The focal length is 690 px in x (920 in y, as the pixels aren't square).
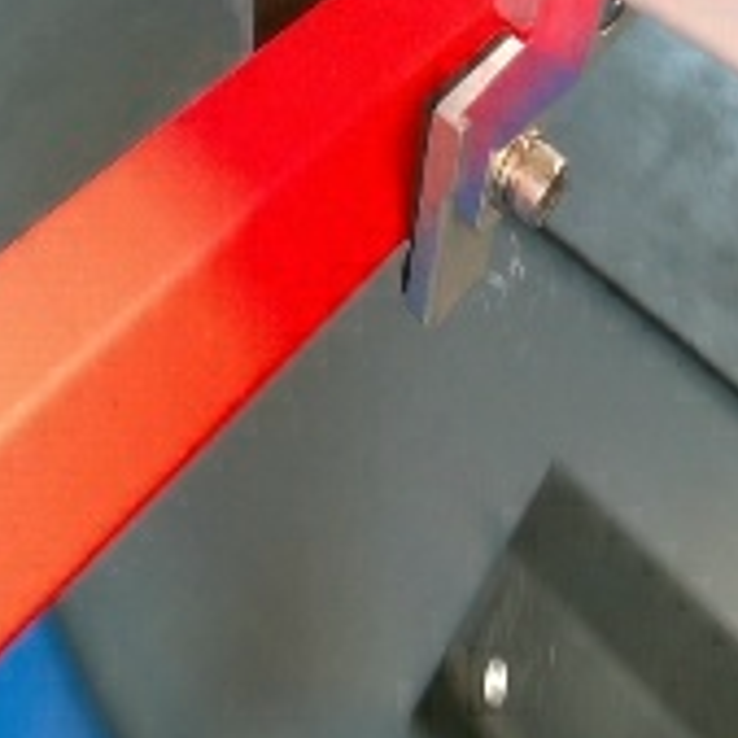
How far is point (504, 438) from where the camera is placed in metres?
0.375

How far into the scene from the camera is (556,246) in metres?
0.433

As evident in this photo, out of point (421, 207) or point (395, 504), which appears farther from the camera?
point (395, 504)

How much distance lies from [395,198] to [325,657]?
229 millimetres

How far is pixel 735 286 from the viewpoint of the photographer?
15.46 inches

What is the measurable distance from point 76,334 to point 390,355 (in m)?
0.301

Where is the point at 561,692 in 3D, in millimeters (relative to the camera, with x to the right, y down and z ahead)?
(86, 109, 319)

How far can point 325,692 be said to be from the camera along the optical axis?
0.312 m

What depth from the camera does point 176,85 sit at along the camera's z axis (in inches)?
15.90

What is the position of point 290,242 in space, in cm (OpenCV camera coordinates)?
(-1.3, -1.6, 11.1)

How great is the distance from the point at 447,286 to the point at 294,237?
32mm

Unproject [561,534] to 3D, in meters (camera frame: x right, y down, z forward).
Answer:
(0.090, 0.058, 0.331)

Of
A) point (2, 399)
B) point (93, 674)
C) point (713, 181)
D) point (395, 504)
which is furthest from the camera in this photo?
point (713, 181)

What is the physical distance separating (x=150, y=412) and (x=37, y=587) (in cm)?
2.5

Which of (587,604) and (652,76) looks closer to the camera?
(587,604)

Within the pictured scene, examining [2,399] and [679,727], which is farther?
[679,727]

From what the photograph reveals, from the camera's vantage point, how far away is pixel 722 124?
38.9cm

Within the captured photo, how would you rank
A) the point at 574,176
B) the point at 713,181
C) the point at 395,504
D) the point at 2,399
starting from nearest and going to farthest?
the point at 2,399, the point at 395,504, the point at 713,181, the point at 574,176

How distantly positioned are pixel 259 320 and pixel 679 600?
267 millimetres

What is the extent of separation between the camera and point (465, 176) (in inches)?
4.42

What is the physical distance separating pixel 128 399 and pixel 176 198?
0.025m

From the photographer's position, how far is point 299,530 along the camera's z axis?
1.119ft

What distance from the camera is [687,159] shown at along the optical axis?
0.396 meters
